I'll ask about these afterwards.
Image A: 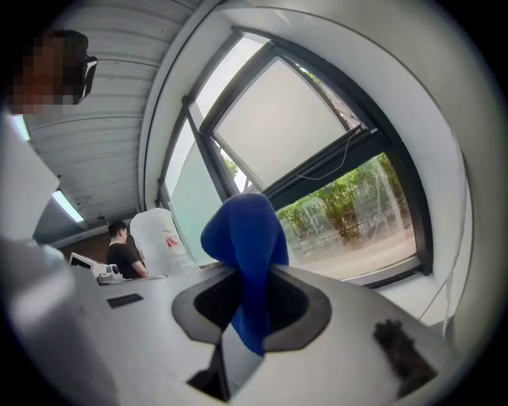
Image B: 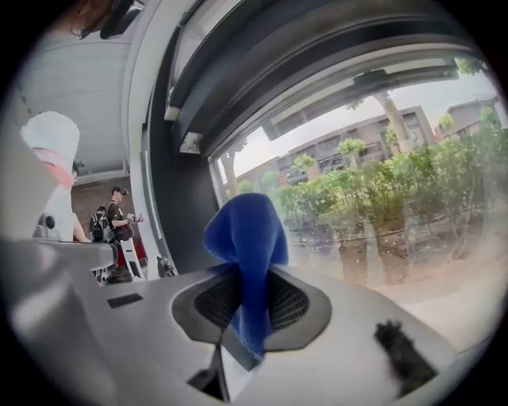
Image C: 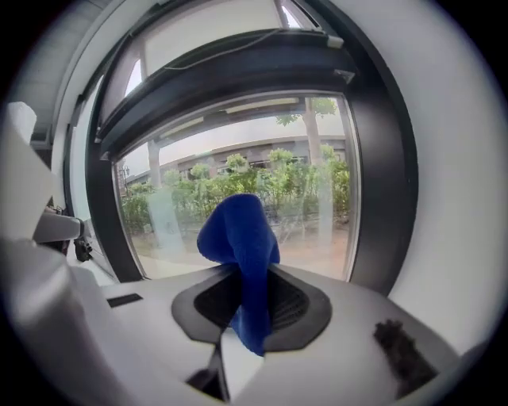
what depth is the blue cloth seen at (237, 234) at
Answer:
3.9 in
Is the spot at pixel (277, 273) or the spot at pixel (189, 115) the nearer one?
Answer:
the spot at pixel (277, 273)
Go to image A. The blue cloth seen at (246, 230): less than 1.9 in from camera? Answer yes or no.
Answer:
no
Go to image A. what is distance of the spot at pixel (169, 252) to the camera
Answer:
21.3 in
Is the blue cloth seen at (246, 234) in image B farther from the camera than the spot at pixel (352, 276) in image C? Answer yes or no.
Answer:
no
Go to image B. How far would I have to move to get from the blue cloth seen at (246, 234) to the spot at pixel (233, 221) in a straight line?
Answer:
0.6 in
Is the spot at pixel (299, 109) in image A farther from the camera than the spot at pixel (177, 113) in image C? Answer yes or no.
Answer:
yes
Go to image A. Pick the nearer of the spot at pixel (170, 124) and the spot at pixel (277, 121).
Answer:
the spot at pixel (277, 121)
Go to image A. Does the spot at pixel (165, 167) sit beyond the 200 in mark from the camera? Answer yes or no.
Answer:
no
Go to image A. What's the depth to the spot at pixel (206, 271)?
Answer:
3.1 in
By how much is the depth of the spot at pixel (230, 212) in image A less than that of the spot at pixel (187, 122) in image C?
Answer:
6.3 in
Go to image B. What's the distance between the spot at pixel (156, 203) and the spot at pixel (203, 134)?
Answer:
6.2 in
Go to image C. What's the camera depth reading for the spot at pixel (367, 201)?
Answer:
8.2 in
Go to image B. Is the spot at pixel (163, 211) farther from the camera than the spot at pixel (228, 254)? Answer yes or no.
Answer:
yes
